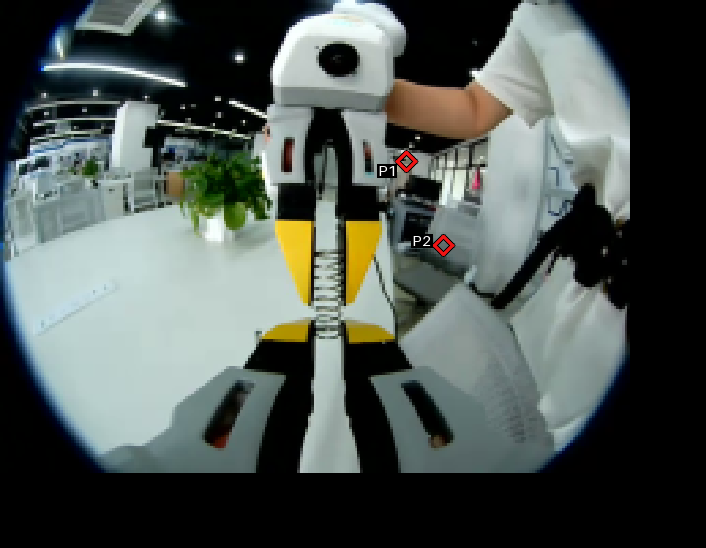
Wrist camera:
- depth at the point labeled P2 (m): 1.437
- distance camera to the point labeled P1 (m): 5.720
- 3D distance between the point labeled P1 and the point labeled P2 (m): 5.077
